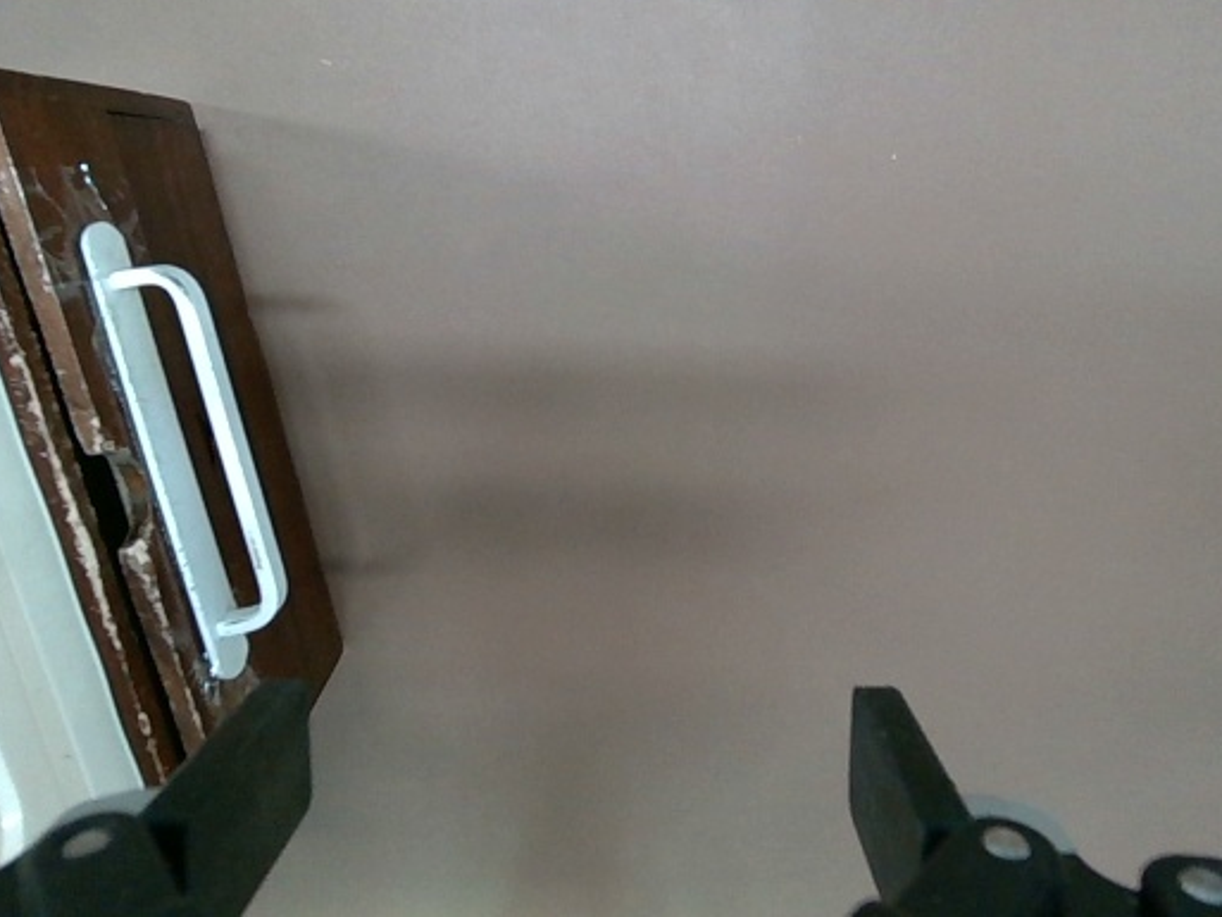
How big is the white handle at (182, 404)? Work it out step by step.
Physical size ≈ 17.5 cm
Opposite edges: (140, 267), (253, 631)
Apparent size = √((253 - 140)² + (631 - 267)²) = 381 px
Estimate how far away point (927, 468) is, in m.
0.59
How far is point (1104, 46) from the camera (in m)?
0.54
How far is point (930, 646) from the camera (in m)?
0.62
